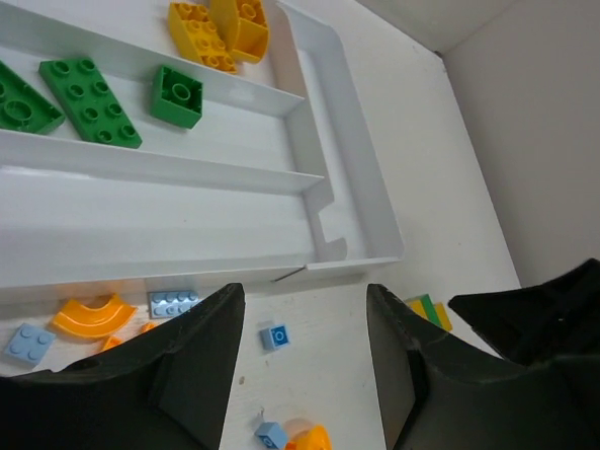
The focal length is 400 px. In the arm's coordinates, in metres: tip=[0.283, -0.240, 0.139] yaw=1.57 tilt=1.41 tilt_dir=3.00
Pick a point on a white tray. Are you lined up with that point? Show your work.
White tray: at (266, 193)
Where the gripper would land, going straight down: (170, 353)
Offset right in the picture ≈ 0.056 m
Offset up in the picture ≈ 0.141 m
Picture right, in the arm's axes = (cos(yaw), sin(yaw)) = (cos(1.57), sin(1.57)) = (0.001, 1.000)
Picture up, in the arm's axes = (-sin(yaw), cos(yaw)) = (-1.000, 0.001)
Move = offset right · picture right + offset up · picture up = 0.056 · (0.001, 1.000) + 0.141 · (-1.000, 0.001) = (-0.141, 0.056) m
New position = tip + move = (0.283, -0.240) + (-0.141, 0.056) = (0.142, -0.184) m
Distance to move = √((-0.141)² + 0.056²) = 0.152 m
Lined up (within 0.02 m)? 0.152 ≥ 0.02, so no
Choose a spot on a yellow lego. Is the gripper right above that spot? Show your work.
Yellow lego: at (194, 32)
Where the gripper would land, going straight down: (170, 353)
Offset right in the picture ≈ -0.035 m (measured in the arm's xy plane; from this camera angle, the point appears right of the landing spot)
Offset up in the picture ≈ 0.241 m
Picture right, in the arm's axes = (cos(yaw), sin(yaw)) = (cos(1.57), sin(1.57)) = (0.001, 1.000)
Picture up, in the arm's axes = (-sin(yaw), cos(yaw)) = (-1.000, 0.001)
Move = offset right · picture right + offset up · picture up = -0.035 · (0.001, 1.000) + 0.241 · (-1.000, 0.001) = (-0.241, -0.035) m
New position = tip + move = (0.283, -0.240) + (-0.241, -0.035) = (0.042, -0.275) m
Distance to move = √((-0.241)² + (-0.035)²) = 0.244 m
Lined up (within 0.02 m)? 0.244 ≥ 0.02, so no
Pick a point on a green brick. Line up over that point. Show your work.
Green brick: at (75, 80)
Where the gripper would land, going straight down: (170, 353)
Offset right in the picture ≈ -0.095 m
Offset up in the picture ≈ 0.153 m
Picture right, in the arm's axes = (cos(yaw), sin(yaw)) = (cos(1.57), sin(1.57)) = (0.001, 1.000)
Picture up, in the arm's axes = (-sin(yaw), cos(yaw)) = (-1.000, 0.001)
Move = offset right · picture right + offset up · picture up = -0.095 · (0.001, 1.000) + 0.153 · (-1.000, 0.001) = (-0.153, -0.095) m
New position = tip + move = (0.283, -0.240) + (-0.153, -0.095) = (0.130, -0.335) m
Distance to move = √((-0.153)² + (-0.095)²) = 0.180 m
Lined up already (within 0.02 m)? 0.180 ≥ 0.02, so no
